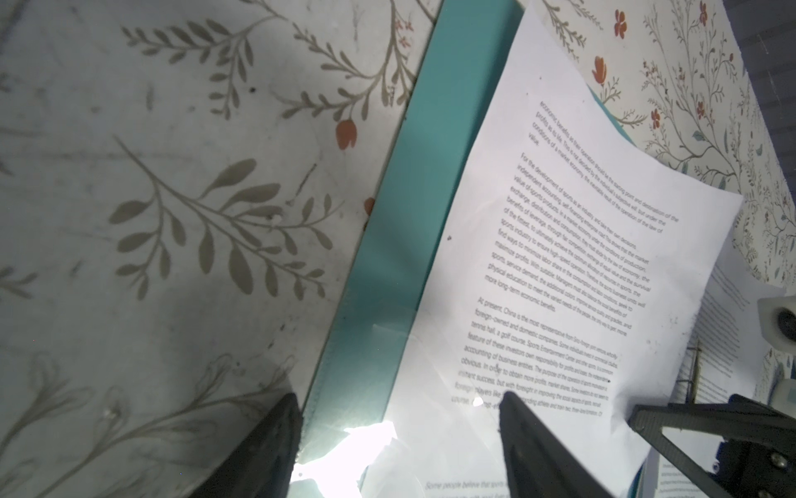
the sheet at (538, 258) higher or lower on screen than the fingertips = higher
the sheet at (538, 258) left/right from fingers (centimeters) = right: 7.8
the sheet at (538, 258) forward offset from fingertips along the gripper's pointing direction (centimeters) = 7.2
